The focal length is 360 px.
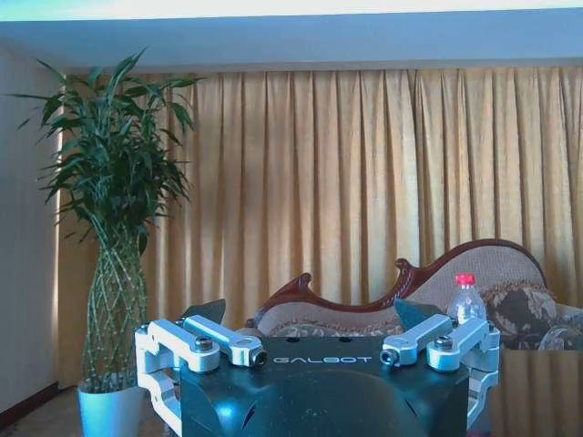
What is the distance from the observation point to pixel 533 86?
104.05 inches

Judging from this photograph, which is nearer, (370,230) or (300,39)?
(300,39)

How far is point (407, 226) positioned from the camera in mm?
2543

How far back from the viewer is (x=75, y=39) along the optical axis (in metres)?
2.062

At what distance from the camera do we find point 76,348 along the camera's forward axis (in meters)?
2.554

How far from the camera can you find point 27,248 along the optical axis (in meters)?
2.307

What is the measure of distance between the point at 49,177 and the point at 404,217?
251.4 cm

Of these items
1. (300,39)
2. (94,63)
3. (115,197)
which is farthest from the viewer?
(94,63)

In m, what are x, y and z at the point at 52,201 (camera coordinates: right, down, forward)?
(-1.703, -0.153, 2.517)

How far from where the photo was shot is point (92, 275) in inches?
100.92

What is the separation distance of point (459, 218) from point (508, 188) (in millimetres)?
423

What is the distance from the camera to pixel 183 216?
8.578 ft

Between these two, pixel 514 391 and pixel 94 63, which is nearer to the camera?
pixel 514 391

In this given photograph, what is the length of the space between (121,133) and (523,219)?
8.864 ft

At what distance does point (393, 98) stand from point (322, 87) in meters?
0.522

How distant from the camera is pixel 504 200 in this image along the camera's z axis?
8.537 ft

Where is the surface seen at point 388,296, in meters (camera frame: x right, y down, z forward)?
(0.543, 0.417, 2.040)

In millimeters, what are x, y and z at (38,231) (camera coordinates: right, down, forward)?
(-1723, 57, 2408)

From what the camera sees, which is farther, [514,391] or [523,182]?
[523,182]

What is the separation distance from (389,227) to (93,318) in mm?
1938

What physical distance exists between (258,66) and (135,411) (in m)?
2.287

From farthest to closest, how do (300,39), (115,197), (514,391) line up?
(300,39)
(115,197)
(514,391)

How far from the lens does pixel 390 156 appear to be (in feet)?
8.609
